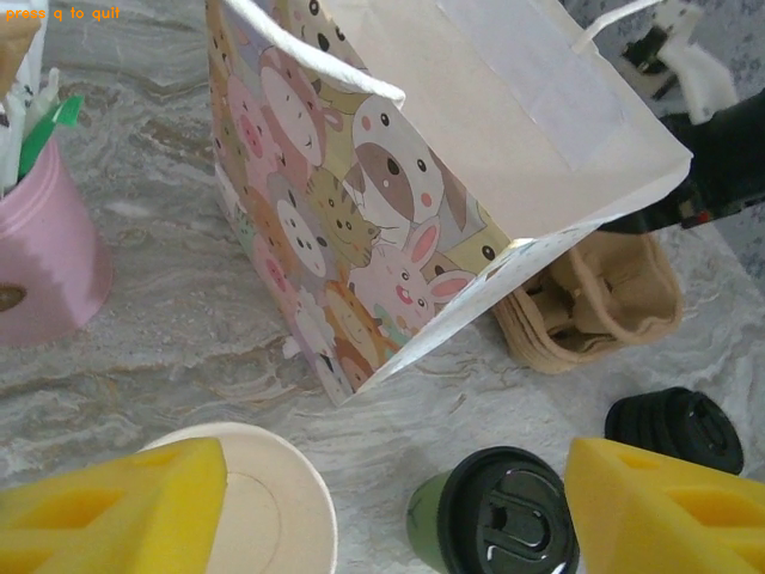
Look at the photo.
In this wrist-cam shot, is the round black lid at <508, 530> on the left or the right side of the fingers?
Confirmed: right.
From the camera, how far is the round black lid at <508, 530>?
It's roughly 253 millimeters from the lens.
